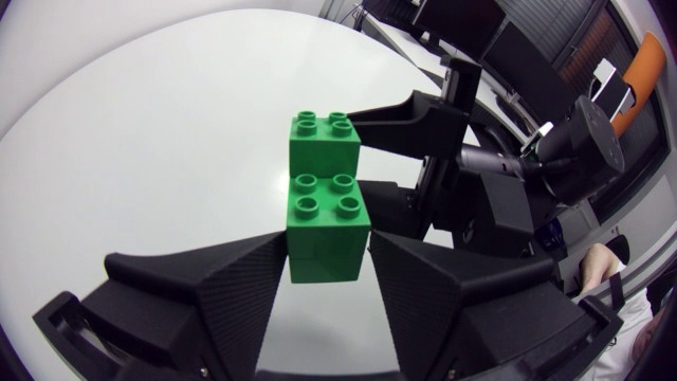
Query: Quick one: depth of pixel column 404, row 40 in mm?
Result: About 1042 mm.
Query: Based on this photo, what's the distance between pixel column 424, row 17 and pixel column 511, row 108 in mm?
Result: About 849 mm.
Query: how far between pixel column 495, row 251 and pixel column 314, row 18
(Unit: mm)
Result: About 927 mm.
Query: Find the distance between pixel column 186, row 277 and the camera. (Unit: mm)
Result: About 49 mm.
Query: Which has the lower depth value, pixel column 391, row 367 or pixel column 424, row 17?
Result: Pixel column 391, row 367.
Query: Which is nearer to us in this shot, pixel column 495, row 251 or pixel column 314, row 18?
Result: Pixel column 495, row 251.
